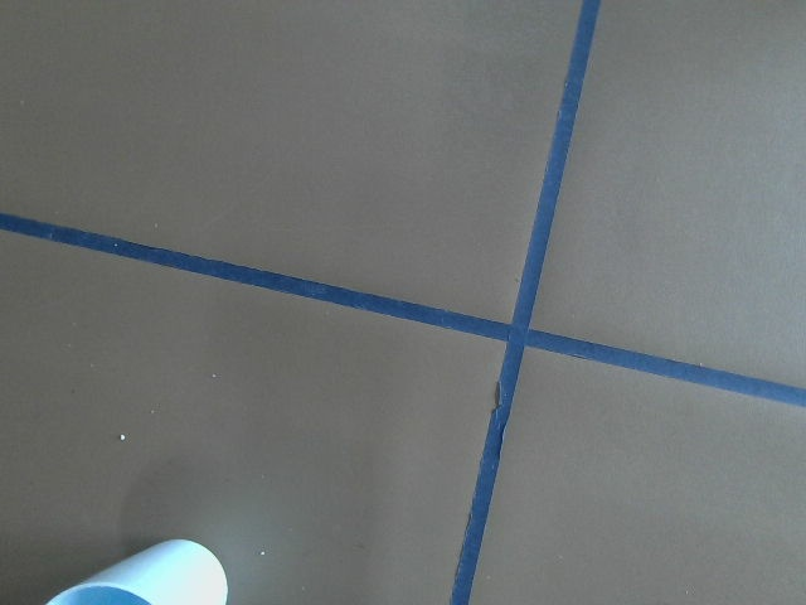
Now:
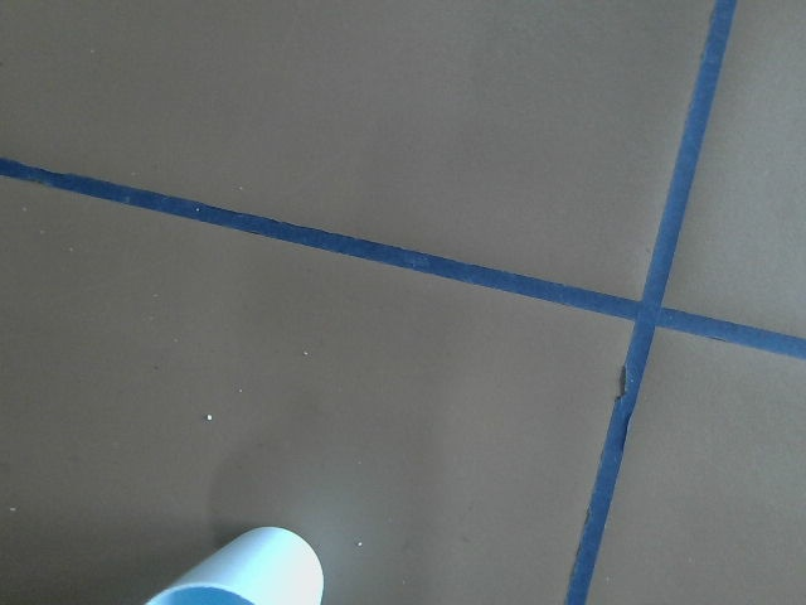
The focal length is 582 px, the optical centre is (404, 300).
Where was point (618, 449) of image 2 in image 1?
[496, 457]
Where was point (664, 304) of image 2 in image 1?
[531, 326]
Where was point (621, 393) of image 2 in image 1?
[496, 407]
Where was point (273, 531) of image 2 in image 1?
[181, 542]
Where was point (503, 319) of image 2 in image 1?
[392, 342]
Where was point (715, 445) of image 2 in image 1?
[579, 451]
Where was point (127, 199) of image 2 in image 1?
[50, 235]
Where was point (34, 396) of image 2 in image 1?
out of view
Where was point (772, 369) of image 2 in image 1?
[625, 383]
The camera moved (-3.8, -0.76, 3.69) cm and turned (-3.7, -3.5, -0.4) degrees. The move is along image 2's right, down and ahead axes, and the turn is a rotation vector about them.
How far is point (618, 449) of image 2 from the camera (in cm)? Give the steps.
Same point in image 1: (496, 457)
Lens distortion: small
Without the rotation = (496, 457) rotated by (3.7, 3.5, 0.4) degrees = (530, 420)
Shift in x = 530 - 618 = -88 px
Pixels from centre = 530 - 404 = 126 px
Depth = (focal length * move right - pixels from centre * move ahead) / shift = (582 * (-3.8) - 126 * 3.69) / (-88) = (-2211.6 - 464.94) / (-88) = -2676.54 / (-88) = 30.4 cm
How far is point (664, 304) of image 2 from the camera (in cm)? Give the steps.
Same point in image 1: (531, 326)
Lens distortion: small
Without the rotation = (531, 326) rotated by (3.7, 3.5, 0.4) degrees = (569, 290)
Shift in x = 569 - 664 = -95 px
Pixels from centre = 569 - 404 = 165 px
Depth = (focal length * move right - pixels from centre * move ahead) / shift = (582 * (-3.8) - 165 * 3.69) / (-95) = (-2211.6 - 608.85) / (-95) = -2820.45 / (-95) = 29.7 cm
